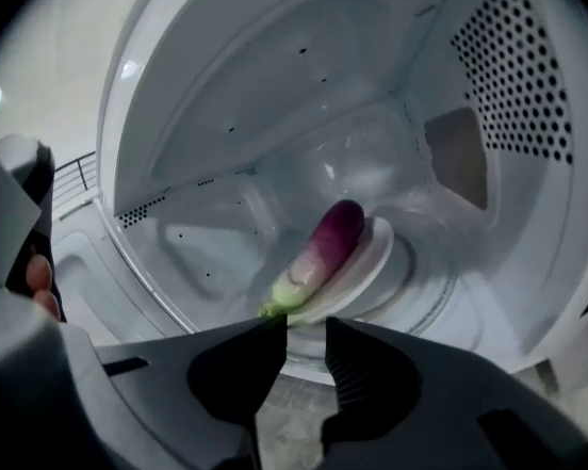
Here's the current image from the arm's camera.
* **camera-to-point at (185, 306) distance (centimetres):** 15.3
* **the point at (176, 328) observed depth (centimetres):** 14.3
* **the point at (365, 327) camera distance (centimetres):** 6.7
